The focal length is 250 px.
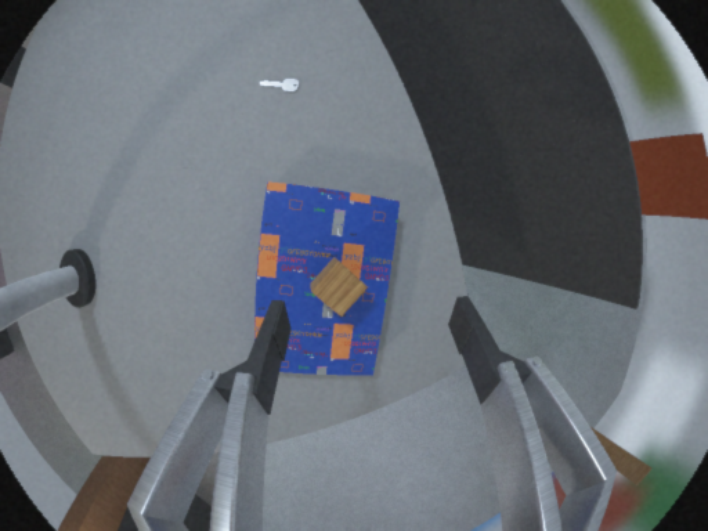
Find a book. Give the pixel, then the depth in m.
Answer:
(304, 253), 0.255 m

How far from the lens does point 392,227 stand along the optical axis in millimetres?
270

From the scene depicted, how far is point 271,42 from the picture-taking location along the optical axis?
0.234 metres

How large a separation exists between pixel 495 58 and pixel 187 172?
2.109ft

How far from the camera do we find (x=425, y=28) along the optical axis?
1.567 ft

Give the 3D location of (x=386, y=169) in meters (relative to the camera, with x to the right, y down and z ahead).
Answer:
(0.041, -0.120, 0.292)

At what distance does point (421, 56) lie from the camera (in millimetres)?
572

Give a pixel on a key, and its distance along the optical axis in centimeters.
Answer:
(285, 86), 24.9 centimeters

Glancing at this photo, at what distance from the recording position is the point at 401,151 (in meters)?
0.293

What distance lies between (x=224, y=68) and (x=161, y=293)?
314 mm

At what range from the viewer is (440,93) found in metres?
0.596

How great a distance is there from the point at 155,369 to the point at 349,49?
0.542 metres

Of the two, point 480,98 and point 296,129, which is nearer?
point 296,129

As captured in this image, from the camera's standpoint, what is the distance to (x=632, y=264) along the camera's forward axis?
245mm

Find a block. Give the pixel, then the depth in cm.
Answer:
(338,286), 22.7 cm

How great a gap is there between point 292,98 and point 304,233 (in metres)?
0.177

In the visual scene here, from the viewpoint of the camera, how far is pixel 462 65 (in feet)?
1.499

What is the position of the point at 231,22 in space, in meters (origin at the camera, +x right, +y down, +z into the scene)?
(-0.185, -0.368, 0.212)

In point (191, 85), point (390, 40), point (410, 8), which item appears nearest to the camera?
point (191, 85)

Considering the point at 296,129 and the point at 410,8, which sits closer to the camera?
the point at 296,129
